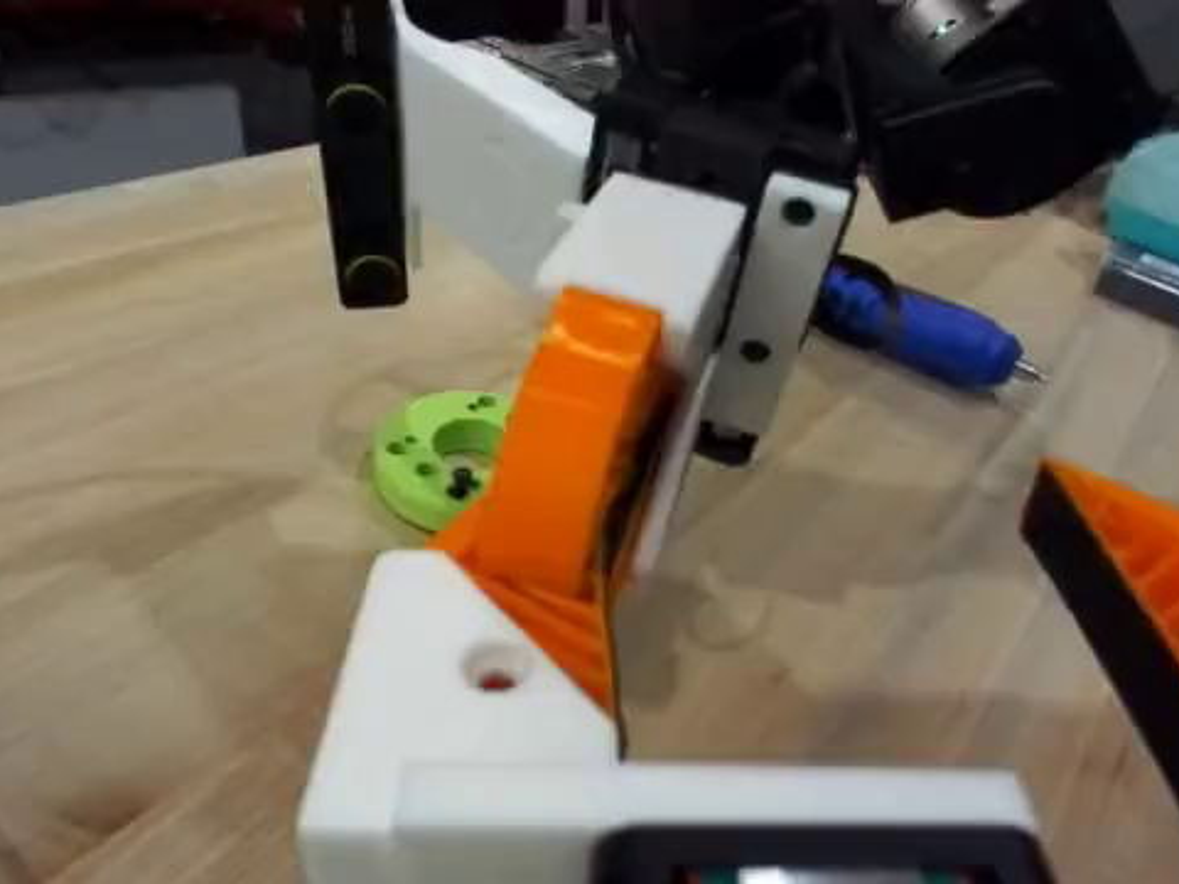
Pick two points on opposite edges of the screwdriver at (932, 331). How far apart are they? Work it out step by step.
Actual size ≈ 4.6 cm
Opposite edges: (916, 369), (946, 302)
Size in the image = √((946 − 916)² + (369 − 302)²) = 73 px
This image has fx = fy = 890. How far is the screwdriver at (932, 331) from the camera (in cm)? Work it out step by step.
Depth = focal length × actual size / size in the image = 890 × 4.6 / 73 = 56.1 cm
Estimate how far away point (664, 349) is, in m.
0.15
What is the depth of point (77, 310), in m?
0.47
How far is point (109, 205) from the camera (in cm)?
56.6
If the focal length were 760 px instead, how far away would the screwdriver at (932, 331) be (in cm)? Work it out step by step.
Depth = focal length × actual size / size in the image = 760 × 4.6 / 73 = 47.9 cm
